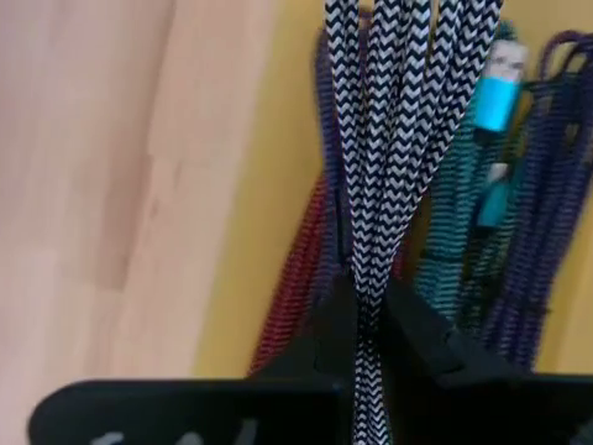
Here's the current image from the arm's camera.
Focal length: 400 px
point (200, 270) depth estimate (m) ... 0.196
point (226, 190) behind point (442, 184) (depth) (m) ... 0.056
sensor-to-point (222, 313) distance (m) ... 0.192
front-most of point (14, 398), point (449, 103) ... point (449, 103)
